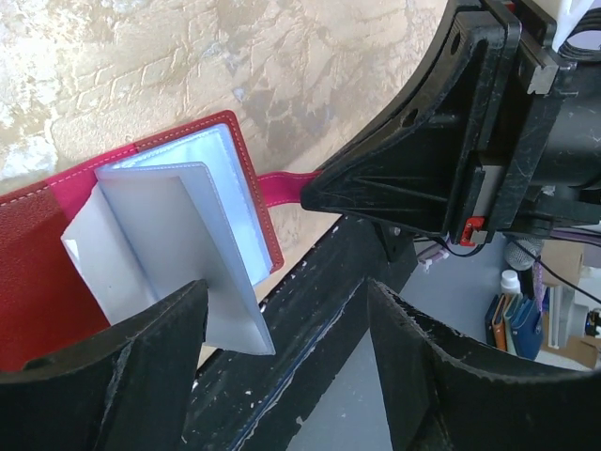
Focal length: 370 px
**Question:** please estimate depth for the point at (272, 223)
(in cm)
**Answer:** It's roughly 24.6 cm from the lens.

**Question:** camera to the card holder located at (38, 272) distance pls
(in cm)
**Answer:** That's 14.9 cm.

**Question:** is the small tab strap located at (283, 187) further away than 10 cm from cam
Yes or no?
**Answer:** Yes

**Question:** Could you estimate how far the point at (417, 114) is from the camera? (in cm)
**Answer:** It's 15.4 cm away.

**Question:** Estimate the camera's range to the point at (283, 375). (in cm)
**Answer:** 26.6 cm, roughly.

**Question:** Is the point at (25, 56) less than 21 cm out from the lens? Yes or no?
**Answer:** Yes

